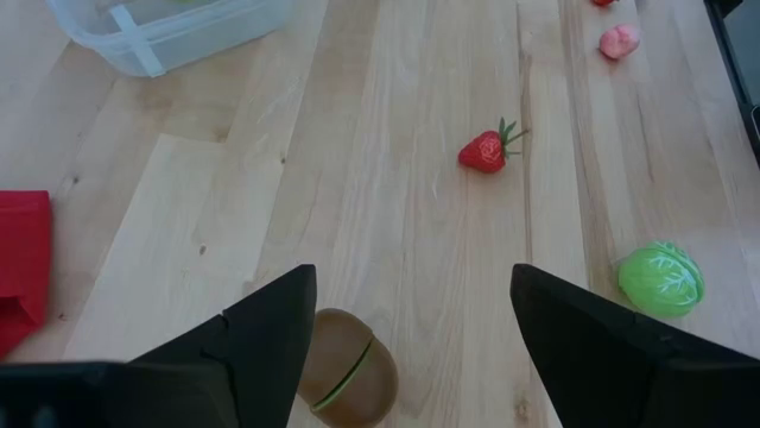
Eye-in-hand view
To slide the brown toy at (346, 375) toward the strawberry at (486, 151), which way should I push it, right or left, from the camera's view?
right

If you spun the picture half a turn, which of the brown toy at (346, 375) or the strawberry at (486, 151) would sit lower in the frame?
the strawberry

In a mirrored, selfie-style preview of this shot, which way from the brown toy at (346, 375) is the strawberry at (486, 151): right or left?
left

